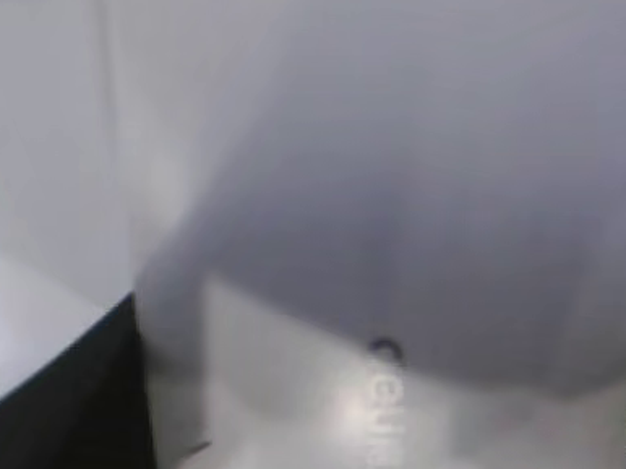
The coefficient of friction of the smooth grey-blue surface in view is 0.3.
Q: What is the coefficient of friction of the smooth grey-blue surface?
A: 0.3
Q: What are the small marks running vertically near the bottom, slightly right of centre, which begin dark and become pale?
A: Printed lettering
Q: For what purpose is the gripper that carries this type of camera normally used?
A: Grasping and moving objects
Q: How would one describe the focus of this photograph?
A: The photograph is very blurry and out of focus.
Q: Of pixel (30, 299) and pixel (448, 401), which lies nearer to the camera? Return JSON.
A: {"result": "pixel (448, 401)"}
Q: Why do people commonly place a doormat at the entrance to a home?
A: A doormat allows people to wipe dirt and moisture from their shoes before entering.
